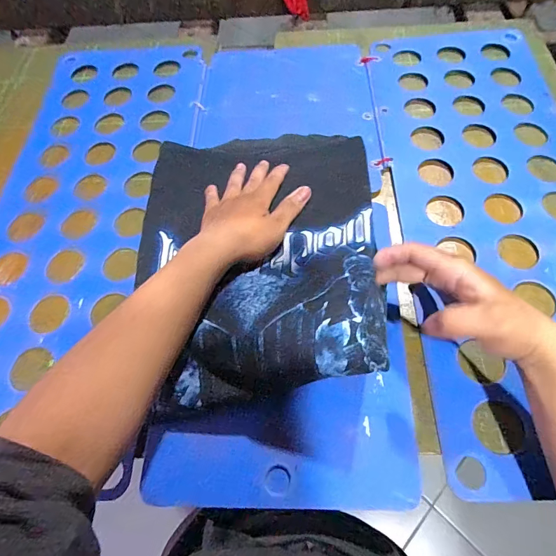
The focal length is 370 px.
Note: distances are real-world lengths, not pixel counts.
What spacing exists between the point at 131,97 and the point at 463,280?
49.5 cm

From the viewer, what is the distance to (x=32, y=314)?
389mm

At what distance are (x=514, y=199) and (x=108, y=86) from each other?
551 mm

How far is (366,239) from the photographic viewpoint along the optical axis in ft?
0.993

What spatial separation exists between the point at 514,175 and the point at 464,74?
0.179 meters

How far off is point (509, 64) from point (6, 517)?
2.192ft

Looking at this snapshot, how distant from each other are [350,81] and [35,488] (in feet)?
1.728

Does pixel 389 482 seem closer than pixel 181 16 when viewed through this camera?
Yes

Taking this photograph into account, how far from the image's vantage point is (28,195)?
0.461m

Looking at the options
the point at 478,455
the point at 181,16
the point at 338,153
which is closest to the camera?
the point at 478,455

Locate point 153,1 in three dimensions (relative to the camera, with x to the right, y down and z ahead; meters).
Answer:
(-0.208, -0.464, 0.613)

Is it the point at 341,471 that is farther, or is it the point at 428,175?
the point at 428,175

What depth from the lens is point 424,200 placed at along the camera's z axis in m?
0.399

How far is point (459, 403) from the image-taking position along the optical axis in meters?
0.311

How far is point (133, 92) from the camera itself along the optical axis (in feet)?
1.704

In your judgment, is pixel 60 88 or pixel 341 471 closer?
pixel 341 471

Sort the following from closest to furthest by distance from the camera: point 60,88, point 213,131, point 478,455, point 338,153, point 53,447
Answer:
point 53,447
point 478,455
point 338,153
point 213,131
point 60,88

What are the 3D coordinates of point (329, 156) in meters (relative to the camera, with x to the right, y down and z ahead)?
(0.057, -0.134, 0.399)

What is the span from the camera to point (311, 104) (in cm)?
48.6

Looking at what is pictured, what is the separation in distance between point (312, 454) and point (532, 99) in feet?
1.629

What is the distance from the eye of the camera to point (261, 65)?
525 millimetres

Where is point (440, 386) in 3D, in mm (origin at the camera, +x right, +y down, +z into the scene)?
(142, 94, 319)

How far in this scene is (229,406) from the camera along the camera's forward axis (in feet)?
1.019
